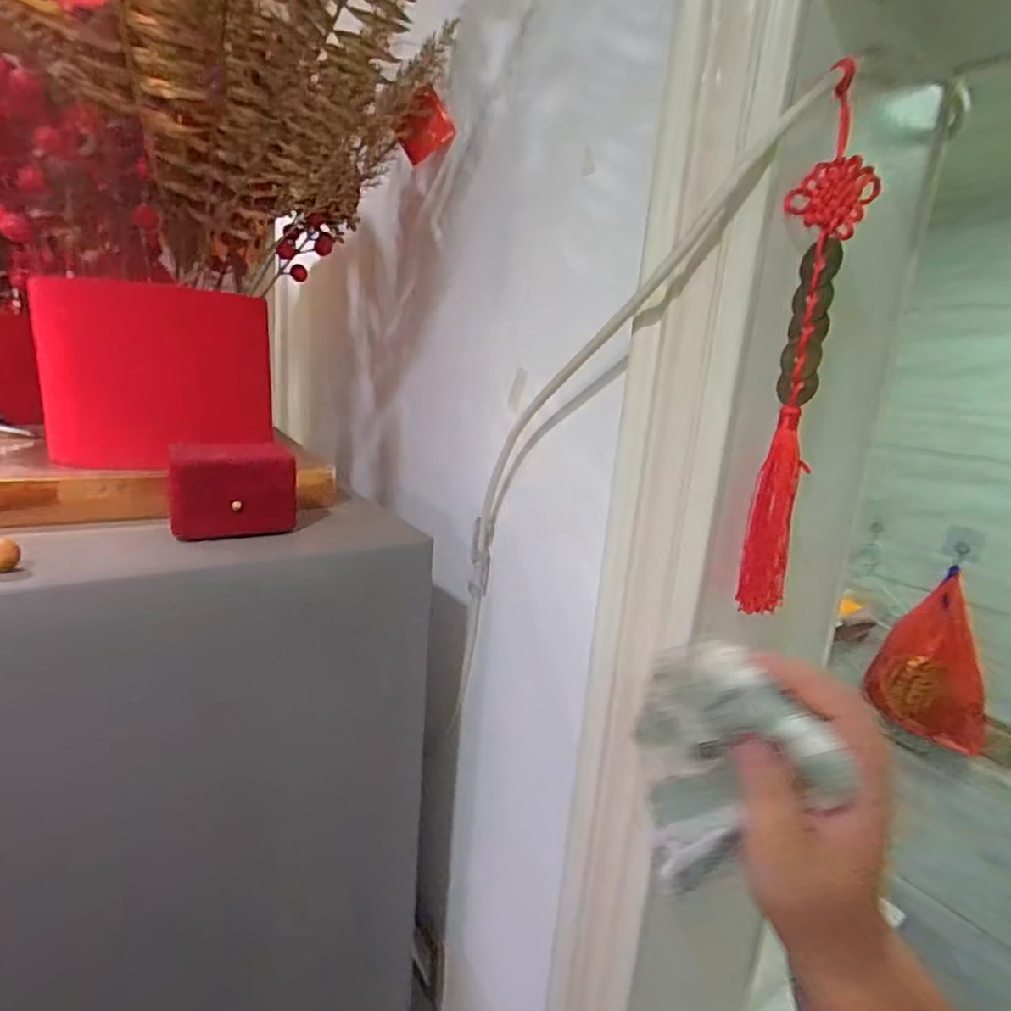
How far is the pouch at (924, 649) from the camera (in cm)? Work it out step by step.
Endpoints: (948, 570), (981, 754)
Physical span ≈ 37.4 cm
Apparent span = sqrt((981 - 948)^2 + (754 - 570)^2) = 187 px
Focal length ≈ 590 px
Depth = focal length * physical span / apparent span = 590 * 37.4 / 187 = 118.0 cm
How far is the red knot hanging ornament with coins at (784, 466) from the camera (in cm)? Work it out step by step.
Endpoints: (857, 68), (740, 569)
Physical span ≈ 25.9 cm
Apparent span = sqrt((857 - 740)^2 + (569 - 68)^2) = 514 px
Depth = focal length * physical span / apparent span = 590 * 25.9 / 514 = 29.7 cm
